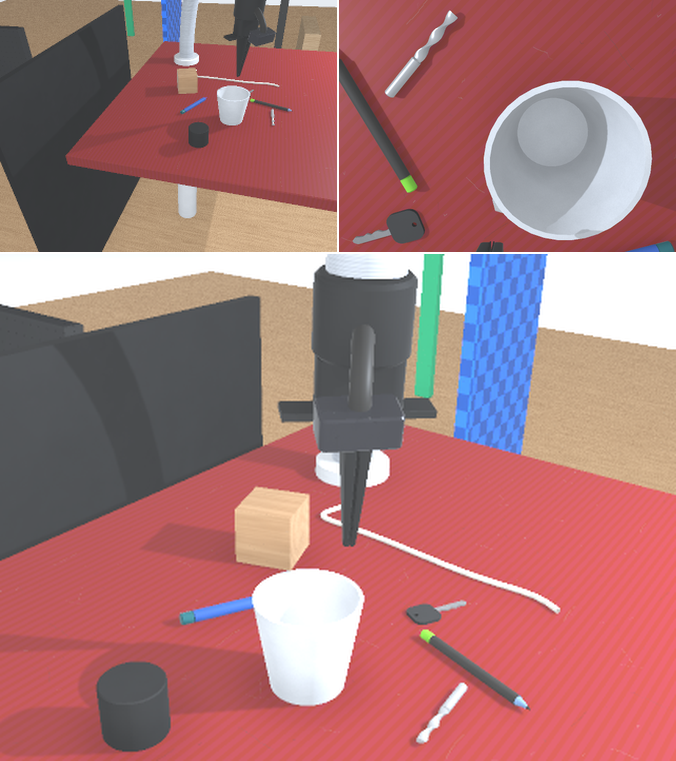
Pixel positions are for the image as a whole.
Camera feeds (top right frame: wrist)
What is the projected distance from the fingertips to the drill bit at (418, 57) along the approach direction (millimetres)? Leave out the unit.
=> 90
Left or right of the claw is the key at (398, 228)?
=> left
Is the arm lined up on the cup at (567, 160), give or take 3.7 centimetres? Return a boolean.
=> false
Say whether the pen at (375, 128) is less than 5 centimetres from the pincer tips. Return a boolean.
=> false
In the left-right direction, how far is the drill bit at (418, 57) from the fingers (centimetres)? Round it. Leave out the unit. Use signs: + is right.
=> -6
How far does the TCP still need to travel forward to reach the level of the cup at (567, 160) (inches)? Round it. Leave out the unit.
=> 4
